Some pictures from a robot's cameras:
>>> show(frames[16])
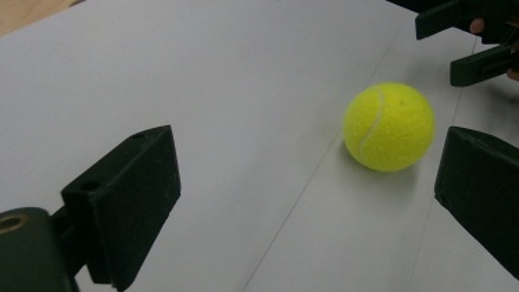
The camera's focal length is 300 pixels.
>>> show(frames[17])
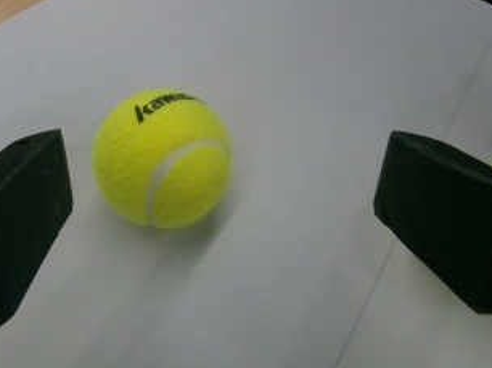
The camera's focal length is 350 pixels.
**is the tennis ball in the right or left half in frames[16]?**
right

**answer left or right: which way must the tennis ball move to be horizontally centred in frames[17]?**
right

